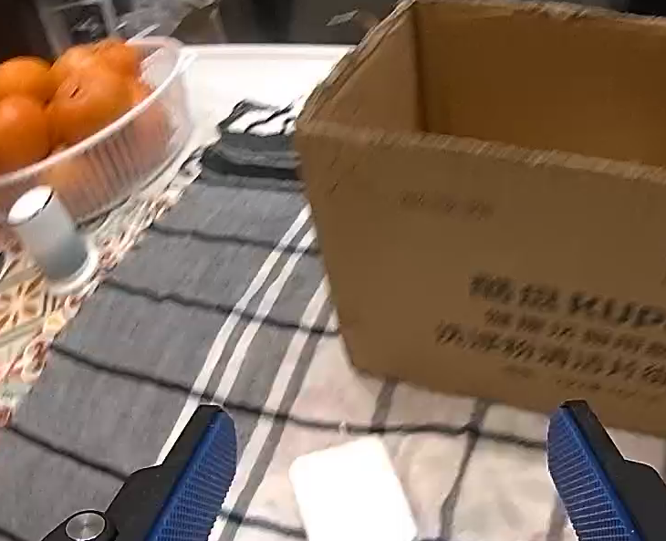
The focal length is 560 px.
**Question:** What distance is the spot at pixel <145, 395> from the camera at?
**Answer:** approx. 317 millimetres

**Question:** how far away is the spot at pixel <191, 2> from the camera in this shot
**Answer:** approx. 1621 millimetres

**Question:** Camera distance of the spot at pixel <71, 348>?
**Answer:** approx. 351 millimetres

**Question:** Give an estimate of the distance between the spot at pixel <351, 456> and the spot at pixel <191, 2>.
**Answer:** approx. 1734 millimetres

**Question:** Need to know the nearer one: the spot at pixel <653, 36> or the spot at pixel <205, 178>.
**Answer:** the spot at pixel <653, 36>

**Question:** Where along the depth axis is the spot at pixel <351, 456>, counting from the camera?
**Answer:** approx. 241 millimetres

